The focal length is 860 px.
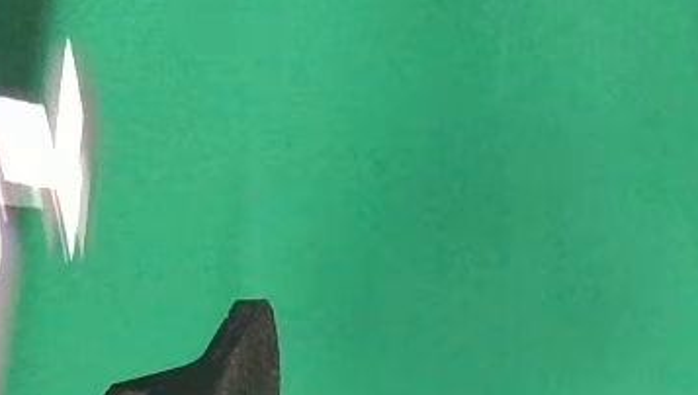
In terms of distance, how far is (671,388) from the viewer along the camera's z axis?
1.222 feet

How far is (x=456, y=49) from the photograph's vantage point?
0.434 m

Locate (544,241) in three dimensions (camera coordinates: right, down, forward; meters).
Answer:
(0.093, 0.021, 0.398)

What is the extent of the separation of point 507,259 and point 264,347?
0.878 feet

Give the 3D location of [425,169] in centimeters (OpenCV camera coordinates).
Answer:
(3.7, -1.3, 41.0)

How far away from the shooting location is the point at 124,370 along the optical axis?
373 mm

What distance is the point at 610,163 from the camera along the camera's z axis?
0.413 metres

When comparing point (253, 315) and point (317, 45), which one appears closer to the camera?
point (253, 315)

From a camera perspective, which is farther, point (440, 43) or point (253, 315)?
point (440, 43)

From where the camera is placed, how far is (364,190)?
1.329 ft

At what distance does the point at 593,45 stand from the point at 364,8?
0.118 metres

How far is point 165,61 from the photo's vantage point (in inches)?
16.82

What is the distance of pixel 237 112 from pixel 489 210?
12.6 cm

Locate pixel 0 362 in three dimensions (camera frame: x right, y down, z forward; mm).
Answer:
(-140, 69, 374)

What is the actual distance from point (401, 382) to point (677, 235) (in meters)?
0.154

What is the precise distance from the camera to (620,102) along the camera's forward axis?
16.80 inches

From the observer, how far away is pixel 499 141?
16.38 inches

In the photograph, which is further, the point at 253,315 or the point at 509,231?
the point at 509,231

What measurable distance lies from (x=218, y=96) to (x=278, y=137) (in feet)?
0.113

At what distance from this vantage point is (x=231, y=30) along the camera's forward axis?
0.434 metres

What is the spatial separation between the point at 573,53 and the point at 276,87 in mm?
151
